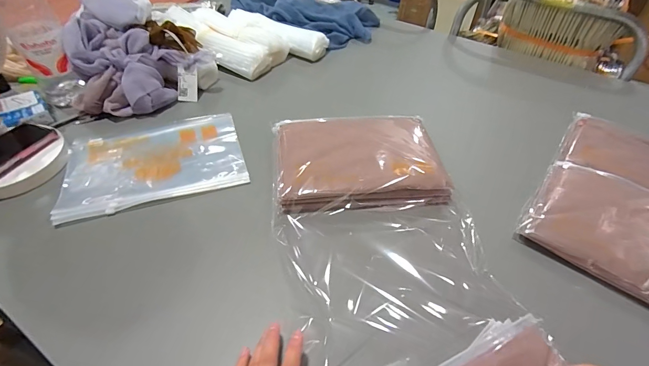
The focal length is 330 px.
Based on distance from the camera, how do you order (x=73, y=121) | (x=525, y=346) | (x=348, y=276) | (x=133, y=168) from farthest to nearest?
1. (x=73, y=121)
2. (x=133, y=168)
3. (x=348, y=276)
4. (x=525, y=346)

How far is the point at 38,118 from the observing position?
633 mm

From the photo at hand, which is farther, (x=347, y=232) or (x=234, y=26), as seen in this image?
(x=234, y=26)

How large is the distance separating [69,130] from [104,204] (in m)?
0.235

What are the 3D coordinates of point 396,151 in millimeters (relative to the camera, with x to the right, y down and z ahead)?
(125, -54, 575)

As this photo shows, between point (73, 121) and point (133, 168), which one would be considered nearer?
point (133, 168)

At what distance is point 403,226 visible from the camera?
1.661 ft

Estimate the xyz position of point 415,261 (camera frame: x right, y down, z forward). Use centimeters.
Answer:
(13.1, 11.4, 47.9)

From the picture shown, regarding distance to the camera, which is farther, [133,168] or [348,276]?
[133,168]

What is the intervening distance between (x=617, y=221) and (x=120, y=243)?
746mm

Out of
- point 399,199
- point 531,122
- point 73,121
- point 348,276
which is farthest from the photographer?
point 531,122

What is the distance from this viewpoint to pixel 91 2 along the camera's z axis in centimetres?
68.7

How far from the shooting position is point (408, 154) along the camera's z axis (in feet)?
1.878

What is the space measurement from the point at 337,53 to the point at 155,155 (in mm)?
567

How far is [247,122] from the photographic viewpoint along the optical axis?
0.691 m

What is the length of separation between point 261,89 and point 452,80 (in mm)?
495

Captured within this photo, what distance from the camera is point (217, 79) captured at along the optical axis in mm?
781

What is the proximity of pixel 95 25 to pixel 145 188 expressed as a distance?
1.256ft

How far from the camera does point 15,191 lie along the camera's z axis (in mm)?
530

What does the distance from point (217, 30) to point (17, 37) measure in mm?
403

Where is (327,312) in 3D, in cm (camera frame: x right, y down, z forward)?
(0.4, 16.7, 42.6)

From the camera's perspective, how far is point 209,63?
2.412 ft

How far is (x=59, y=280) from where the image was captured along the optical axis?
452 millimetres
